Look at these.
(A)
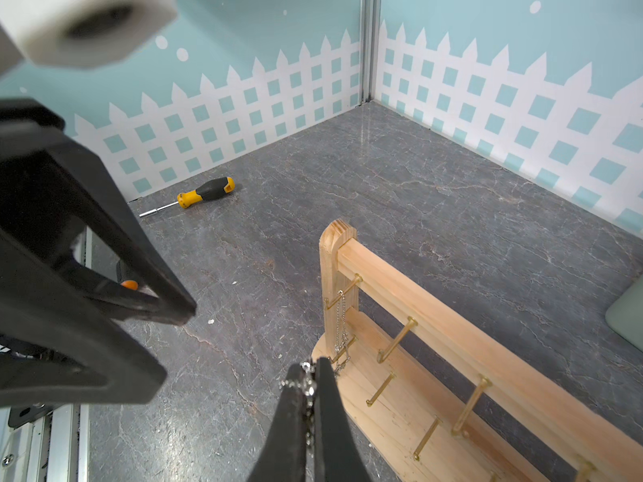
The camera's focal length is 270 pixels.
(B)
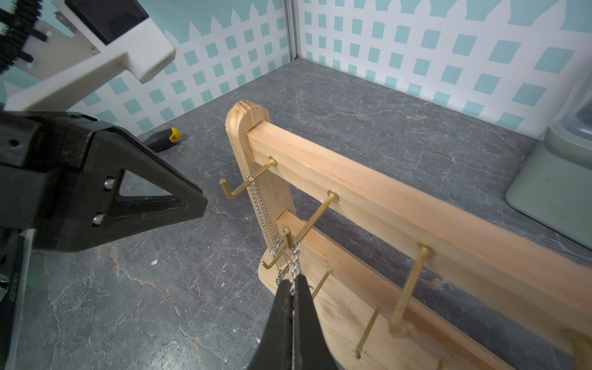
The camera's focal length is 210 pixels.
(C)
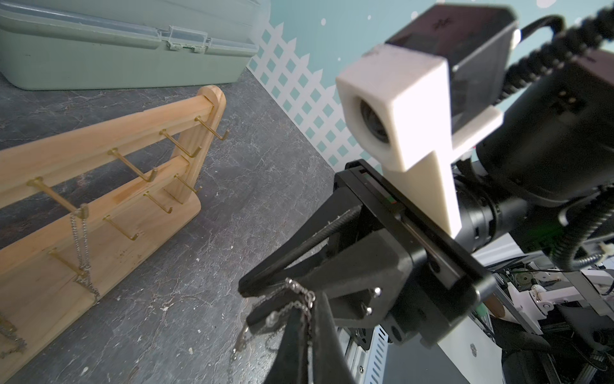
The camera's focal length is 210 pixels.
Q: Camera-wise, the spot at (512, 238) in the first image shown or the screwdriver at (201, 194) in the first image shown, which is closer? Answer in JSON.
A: {"estimate": "spot at (512, 238) in the first image shown"}
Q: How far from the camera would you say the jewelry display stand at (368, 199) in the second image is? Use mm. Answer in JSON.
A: {"estimate_mm": 88}
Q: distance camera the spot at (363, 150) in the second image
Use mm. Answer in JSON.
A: {"estimate_mm": 371}
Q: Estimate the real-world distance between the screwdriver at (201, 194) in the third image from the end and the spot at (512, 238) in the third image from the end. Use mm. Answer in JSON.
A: {"estimate_mm": 528}
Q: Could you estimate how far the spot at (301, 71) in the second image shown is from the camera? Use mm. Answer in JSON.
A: {"estimate_mm": 617}
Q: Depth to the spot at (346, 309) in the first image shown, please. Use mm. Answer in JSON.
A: {"estimate_mm": 254}
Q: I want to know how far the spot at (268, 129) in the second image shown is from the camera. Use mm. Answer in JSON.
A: {"estimate_mm": 122}
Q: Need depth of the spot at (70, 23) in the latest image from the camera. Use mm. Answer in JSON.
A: {"estimate_mm": 251}
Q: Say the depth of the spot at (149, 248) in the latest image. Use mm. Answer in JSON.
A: {"estimate_mm": 269}
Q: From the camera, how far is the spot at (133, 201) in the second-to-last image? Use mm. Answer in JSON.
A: {"estimate_mm": 161}
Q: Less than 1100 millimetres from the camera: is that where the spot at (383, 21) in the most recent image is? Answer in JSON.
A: {"estimate": true}
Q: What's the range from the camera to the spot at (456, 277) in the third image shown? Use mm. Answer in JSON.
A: {"estimate_mm": 100}
